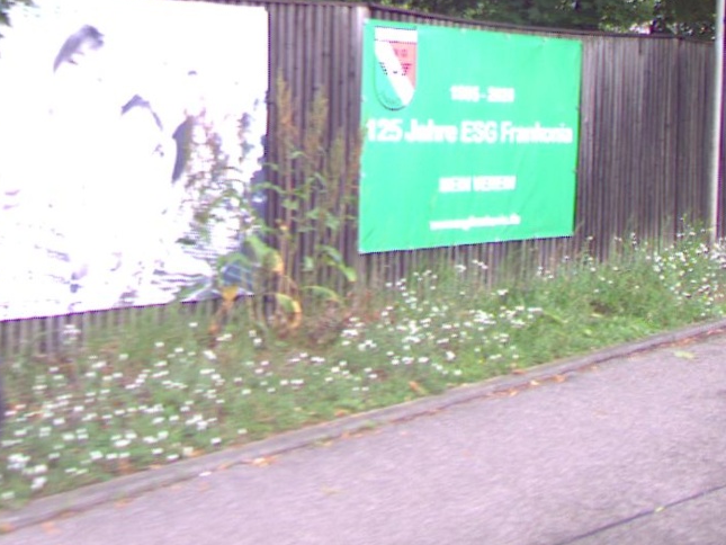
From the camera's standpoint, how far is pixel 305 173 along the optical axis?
21.9 feet

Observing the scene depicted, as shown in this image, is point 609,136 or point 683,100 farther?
point 683,100

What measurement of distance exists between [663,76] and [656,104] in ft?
0.84

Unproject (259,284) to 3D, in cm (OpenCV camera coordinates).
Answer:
(-63, 7, 680)

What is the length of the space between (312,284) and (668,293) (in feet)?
9.22

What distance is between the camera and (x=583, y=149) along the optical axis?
365 inches

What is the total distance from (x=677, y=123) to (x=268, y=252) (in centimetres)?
516

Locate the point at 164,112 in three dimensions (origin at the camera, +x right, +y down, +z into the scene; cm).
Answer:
(-112, -87, 621)

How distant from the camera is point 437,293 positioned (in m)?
7.14

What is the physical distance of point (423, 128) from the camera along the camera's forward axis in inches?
309

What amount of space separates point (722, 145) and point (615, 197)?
892 millimetres

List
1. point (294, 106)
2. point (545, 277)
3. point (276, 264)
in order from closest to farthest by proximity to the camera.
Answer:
point (276, 264) < point (294, 106) < point (545, 277)

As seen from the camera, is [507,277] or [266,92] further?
[507,277]

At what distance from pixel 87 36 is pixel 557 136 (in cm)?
433

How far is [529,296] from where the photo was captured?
7.53 metres

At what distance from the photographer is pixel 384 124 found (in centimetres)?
755

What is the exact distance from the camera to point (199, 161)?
636 cm

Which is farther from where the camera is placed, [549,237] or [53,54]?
[549,237]

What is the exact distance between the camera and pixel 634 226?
9.93 m

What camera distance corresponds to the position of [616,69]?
956cm

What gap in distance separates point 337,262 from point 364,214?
1.11m

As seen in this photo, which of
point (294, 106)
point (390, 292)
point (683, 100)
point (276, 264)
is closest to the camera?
point (276, 264)

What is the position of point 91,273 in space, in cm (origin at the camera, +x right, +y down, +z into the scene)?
(-145, 1, 589)
